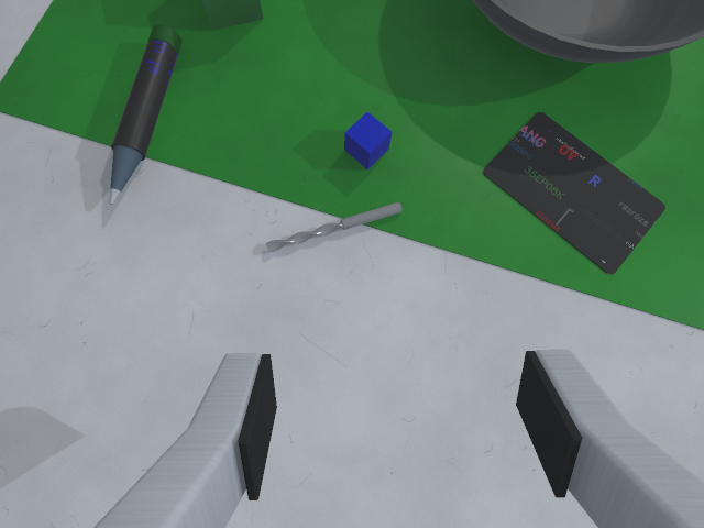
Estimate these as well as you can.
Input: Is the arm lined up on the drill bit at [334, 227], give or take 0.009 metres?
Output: no
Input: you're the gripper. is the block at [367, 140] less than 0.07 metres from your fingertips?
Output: no
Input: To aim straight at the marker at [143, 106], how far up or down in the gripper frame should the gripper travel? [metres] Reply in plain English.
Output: In the gripper's frame, the marker at [143, 106] sits relative to its pointing line, up or down, at 0.044 metres up.
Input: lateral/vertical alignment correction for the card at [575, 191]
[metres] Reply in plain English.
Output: For a straight-on approach to the card at [575, 191], shift the end effector 0.109 metres right and 0.002 metres up.
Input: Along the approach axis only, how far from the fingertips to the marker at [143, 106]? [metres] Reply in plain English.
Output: Ignoring sideways offset, the marker at [143, 106] is ahead of the fingertips along the approach axis by 0.158 metres.
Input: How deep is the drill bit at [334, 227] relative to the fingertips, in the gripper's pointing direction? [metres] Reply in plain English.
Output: Only counting the approach direction, the drill bit at [334, 227] is forward of the fingertip plane by 0.126 metres.
